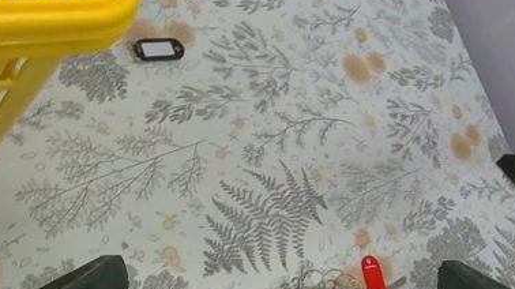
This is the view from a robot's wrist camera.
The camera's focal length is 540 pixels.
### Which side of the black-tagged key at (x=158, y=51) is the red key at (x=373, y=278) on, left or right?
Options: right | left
right

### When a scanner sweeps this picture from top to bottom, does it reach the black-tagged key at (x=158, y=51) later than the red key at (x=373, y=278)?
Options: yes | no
no

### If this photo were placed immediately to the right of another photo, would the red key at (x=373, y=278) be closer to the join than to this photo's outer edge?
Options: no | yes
no

